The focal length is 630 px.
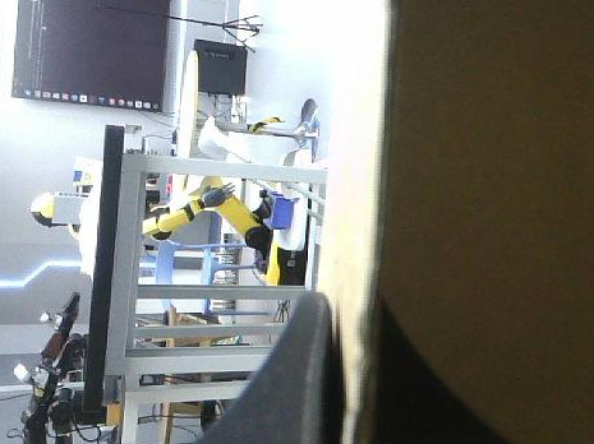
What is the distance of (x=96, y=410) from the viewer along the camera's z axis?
6.033ft

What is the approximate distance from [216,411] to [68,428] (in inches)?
27.62

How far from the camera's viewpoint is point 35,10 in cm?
551.6

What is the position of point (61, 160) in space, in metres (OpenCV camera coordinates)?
(-2.104, -0.566, 5.822)

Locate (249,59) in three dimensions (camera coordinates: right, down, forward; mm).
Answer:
(-451, -1554, 5955)

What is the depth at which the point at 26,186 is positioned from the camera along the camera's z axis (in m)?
5.792

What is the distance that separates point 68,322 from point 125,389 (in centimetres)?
54.2

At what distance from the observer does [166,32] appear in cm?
584.9

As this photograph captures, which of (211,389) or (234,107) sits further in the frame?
(234,107)

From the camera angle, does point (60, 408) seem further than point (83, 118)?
No

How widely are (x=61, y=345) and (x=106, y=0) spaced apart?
14.237 ft

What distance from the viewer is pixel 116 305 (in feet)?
6.000

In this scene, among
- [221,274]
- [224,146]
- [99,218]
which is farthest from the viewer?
[221,274]

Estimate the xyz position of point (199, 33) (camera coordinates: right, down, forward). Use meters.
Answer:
(-0.917, -1.785, 5.930)

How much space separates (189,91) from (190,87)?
2.2cm

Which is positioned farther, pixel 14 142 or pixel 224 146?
pixel 14 142

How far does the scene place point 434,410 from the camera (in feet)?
0.256

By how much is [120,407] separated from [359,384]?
2056mm

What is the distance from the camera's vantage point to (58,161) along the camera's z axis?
581.5 centimetres

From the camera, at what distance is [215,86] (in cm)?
597.6

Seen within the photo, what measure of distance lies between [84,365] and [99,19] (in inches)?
181.75

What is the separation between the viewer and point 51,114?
225.18 inches

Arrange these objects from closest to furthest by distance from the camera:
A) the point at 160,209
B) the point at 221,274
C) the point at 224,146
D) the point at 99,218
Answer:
1. the point at 99,218
2. the point at 224,146
3. the point at 160,209
4. the point at 221,274
